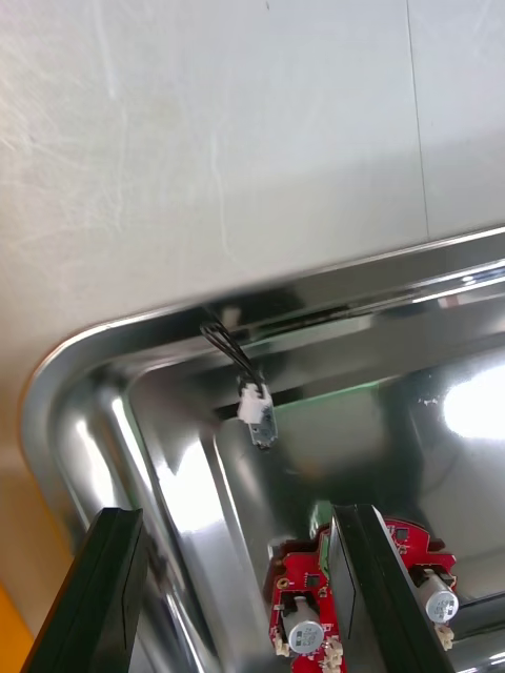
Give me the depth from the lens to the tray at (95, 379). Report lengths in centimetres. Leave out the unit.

14.1

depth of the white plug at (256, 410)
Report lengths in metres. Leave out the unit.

0.162

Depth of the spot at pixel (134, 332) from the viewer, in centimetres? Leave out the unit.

12.4

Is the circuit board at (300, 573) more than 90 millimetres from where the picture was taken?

yep

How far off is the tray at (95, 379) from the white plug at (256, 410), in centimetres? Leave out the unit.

6.1

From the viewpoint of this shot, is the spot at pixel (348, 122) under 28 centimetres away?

yep

